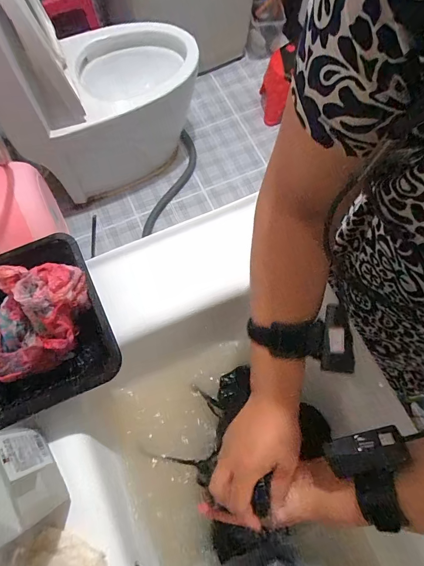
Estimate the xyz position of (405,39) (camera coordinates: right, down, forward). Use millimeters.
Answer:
(90, -115, 174)

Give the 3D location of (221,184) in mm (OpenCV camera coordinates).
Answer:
(21, -405, 1429)

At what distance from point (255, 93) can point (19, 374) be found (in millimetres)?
1605

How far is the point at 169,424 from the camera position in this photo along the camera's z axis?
19.52 inches

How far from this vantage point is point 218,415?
489 millimetres

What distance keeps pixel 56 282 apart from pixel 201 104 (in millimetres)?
1446

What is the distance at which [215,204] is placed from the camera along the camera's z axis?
1427 mm

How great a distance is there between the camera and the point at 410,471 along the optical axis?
0.33 m

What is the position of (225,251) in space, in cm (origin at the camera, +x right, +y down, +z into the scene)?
(1.5, -4.8, 53.2)

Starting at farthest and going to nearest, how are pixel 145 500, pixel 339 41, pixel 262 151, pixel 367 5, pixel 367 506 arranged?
pixel 262 151, pixel 145 500, pixel 367 506, pixel 339 41, pixel 367 5

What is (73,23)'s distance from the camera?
1402mm

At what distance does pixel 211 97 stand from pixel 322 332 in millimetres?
1511

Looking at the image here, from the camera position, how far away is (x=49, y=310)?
1.158ft

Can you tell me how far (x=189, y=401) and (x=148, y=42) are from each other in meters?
1.24

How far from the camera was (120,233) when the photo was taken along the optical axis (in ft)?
4.38

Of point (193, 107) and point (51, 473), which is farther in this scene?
point (193, 107)

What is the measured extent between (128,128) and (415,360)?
1.25m

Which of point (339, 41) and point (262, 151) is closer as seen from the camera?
point (339, 41)

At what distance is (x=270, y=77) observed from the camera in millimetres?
1445

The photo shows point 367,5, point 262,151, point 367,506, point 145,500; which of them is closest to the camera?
point 367,5

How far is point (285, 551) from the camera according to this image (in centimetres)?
44.2

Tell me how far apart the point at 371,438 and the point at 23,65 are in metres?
1.26

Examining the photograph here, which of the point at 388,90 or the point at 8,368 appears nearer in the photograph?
the point at 388,90
